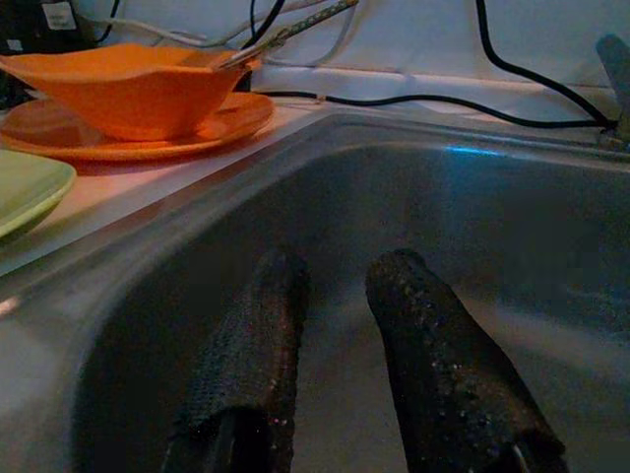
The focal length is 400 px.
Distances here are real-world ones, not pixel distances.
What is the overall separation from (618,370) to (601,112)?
8.28 inches

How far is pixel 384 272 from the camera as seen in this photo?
0.299ft

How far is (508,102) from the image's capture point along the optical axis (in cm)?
35.9

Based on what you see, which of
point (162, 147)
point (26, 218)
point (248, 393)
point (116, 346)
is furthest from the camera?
point (162, 147)

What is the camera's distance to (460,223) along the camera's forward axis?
0.336m

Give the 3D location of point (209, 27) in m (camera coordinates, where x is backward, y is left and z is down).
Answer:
(-0.461, 0.125, -0.238)

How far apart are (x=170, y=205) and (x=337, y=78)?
279 mm

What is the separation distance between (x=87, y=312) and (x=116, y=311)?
11 millimetres

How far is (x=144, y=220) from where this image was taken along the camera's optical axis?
198mm

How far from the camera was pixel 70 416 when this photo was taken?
0.358 feet

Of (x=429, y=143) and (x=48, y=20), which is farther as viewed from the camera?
(x=48, y=20)

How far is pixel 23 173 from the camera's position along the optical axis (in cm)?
20.0

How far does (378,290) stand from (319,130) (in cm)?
27.4

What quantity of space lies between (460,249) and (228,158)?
21.0cm

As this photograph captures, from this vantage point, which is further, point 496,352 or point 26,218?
point 26,218

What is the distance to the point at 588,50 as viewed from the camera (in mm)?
322

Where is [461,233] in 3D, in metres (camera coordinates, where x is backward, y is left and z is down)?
(-0.339, -0.125, 0.003)

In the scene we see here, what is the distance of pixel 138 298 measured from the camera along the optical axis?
0.159 metres

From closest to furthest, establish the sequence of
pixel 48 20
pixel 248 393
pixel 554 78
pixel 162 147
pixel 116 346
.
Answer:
pixel 248 393, pixel 116 346, pixel 162 147, pixel 554 78, pixel 48 20

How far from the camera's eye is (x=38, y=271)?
0.156 meters

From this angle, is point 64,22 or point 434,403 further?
point 64,22

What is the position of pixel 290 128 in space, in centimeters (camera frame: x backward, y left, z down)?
(-35.1, 2.2, -9.0)

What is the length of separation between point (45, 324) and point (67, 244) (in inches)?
2.11
